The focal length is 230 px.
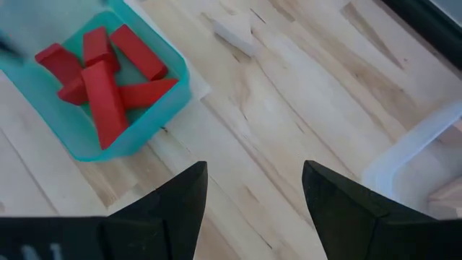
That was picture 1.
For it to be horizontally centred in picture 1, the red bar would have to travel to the right.
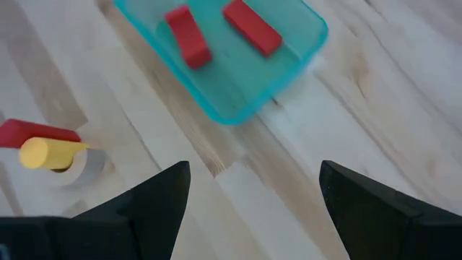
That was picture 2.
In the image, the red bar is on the left.
